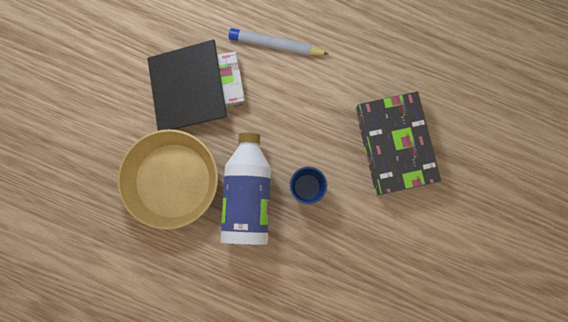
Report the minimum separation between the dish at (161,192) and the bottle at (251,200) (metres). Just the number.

0.009

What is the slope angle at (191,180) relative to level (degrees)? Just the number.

0

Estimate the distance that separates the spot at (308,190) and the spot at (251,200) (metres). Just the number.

0.096

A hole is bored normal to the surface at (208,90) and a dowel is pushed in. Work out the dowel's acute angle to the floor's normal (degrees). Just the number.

15

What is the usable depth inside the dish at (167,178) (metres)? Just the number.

0.031

